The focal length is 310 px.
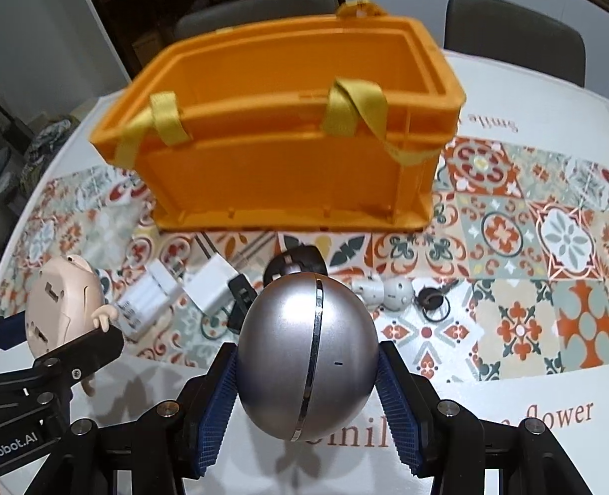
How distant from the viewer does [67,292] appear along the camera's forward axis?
0.12m

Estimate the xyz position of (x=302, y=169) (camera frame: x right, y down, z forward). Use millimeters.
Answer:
(-1, -61, 237)

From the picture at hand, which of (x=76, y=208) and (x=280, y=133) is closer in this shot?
(x=280, y=133)

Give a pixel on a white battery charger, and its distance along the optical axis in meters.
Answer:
(147, 302), 0.275 meters

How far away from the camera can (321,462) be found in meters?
0.19

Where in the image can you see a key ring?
(432,299)

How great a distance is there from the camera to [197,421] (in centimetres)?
6.7

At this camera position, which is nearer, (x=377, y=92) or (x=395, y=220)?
(x=377, y=92)

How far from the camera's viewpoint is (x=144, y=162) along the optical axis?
226 mm

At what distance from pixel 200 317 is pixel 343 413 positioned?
0.20 m

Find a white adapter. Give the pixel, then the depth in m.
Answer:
(210, 287), 0.256 m

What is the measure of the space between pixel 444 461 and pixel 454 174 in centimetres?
32.3

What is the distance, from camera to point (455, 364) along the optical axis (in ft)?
0.70

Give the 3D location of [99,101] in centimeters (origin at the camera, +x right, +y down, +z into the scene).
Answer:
(-53.1, -39.4, 61.0)

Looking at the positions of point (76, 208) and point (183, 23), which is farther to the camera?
point (183, 23)

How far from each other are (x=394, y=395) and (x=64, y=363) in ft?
0.43

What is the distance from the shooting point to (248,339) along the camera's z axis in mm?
102

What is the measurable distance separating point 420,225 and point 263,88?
24.5 centimetres

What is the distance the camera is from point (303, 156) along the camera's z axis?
220mm

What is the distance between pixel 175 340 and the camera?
0.26 meters
